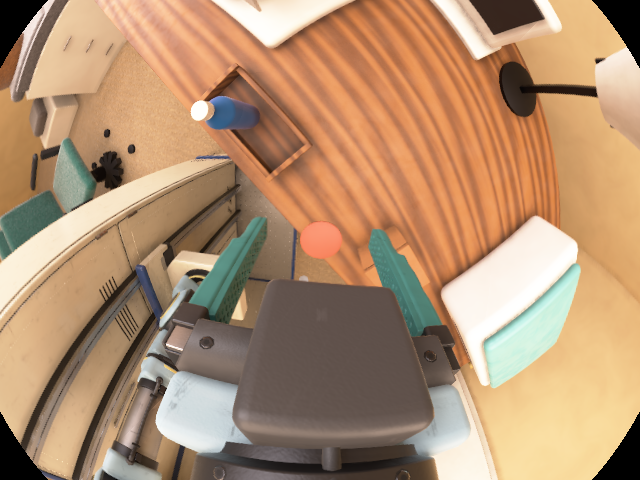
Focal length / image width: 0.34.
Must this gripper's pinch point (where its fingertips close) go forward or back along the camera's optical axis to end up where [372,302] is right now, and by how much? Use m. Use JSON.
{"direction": "back", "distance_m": 0.123}

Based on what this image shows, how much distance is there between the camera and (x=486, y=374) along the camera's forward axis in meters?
0.55

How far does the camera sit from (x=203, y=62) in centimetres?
31.9

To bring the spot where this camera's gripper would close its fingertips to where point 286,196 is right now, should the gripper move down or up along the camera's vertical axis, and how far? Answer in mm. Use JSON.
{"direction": "up", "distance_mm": 91}

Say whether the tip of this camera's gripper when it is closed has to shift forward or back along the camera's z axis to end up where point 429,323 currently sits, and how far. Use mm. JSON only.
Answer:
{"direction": "back", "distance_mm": 88}

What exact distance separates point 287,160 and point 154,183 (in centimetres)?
46.8

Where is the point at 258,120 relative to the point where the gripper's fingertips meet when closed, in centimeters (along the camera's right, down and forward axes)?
(-12.1, -23.0, 20.8)

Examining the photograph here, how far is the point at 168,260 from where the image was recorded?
0.45 metres

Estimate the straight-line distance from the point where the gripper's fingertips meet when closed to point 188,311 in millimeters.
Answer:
116

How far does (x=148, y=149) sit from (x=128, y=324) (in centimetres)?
131.0

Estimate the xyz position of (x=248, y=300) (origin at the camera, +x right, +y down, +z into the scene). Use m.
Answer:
(-0.405, 0.343, 1.162)

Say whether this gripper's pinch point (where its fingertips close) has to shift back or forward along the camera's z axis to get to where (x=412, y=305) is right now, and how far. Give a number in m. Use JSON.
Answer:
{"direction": "back", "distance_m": 0.077}

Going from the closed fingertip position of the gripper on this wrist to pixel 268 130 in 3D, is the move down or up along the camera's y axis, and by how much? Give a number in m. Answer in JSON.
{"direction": "up", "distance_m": 0.215}

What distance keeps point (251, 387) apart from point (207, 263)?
48.6 cm

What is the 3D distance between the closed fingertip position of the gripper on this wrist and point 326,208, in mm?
327

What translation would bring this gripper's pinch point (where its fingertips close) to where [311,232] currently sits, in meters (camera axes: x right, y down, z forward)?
(-0.019, -0.012, 0.342)

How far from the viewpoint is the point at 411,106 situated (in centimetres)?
37.6

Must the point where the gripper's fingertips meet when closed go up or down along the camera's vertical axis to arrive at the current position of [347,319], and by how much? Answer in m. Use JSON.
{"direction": "down", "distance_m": 0.021}

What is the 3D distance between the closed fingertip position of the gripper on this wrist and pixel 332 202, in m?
0.32

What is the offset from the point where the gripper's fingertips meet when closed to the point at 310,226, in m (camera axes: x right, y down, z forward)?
(-0.021, -0.025, 0.335)
